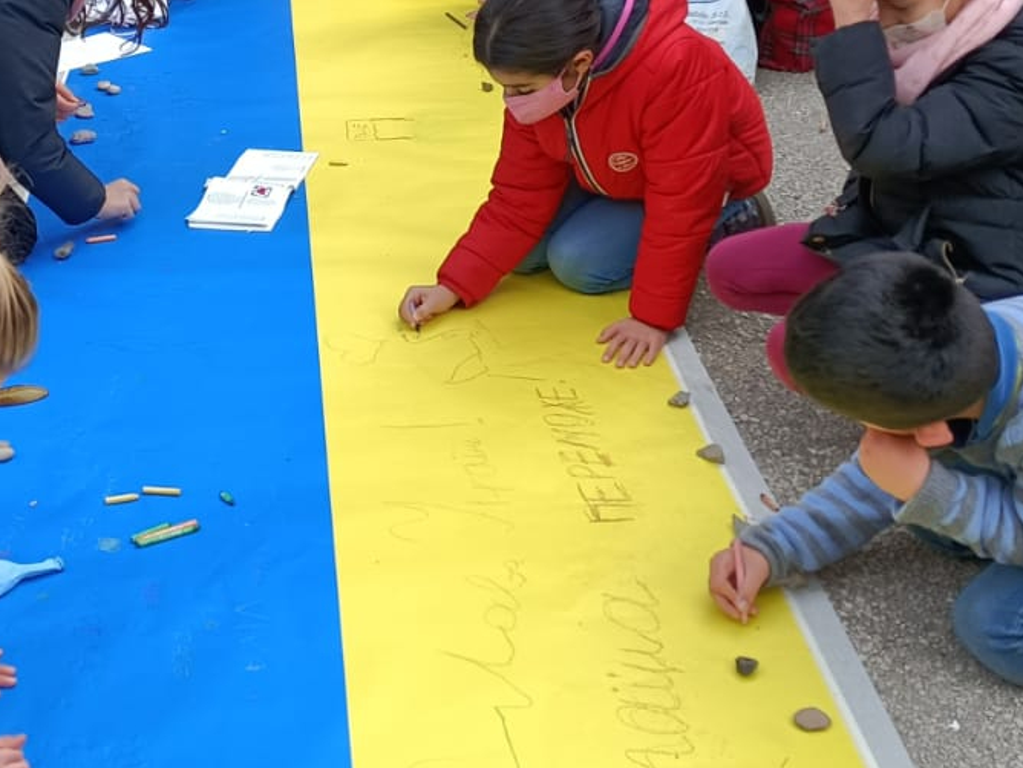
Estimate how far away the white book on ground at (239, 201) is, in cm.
381.4
